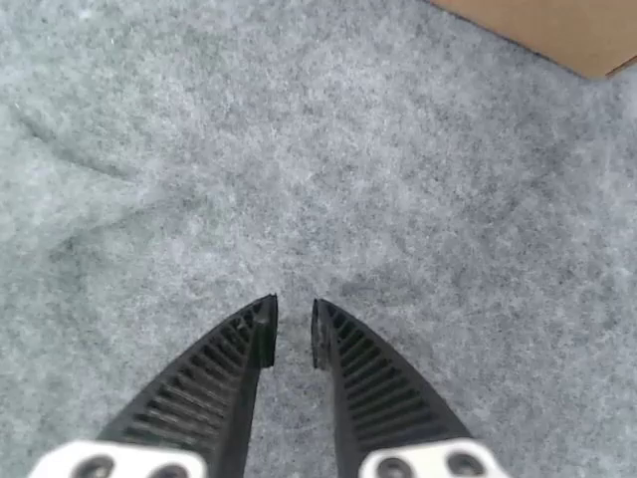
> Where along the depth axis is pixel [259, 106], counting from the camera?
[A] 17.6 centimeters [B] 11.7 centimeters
[A]
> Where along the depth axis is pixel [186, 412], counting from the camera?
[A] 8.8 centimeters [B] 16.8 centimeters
[A]
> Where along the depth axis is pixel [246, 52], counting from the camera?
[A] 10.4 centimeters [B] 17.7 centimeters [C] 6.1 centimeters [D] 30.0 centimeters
[B]
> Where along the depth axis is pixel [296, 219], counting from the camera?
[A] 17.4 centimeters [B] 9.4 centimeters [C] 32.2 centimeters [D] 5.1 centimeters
[A]
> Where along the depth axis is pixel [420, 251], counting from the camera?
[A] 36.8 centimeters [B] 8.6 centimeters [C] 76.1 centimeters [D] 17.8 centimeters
[D]
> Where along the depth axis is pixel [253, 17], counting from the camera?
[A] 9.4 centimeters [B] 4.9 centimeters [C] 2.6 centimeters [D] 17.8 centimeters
[D]
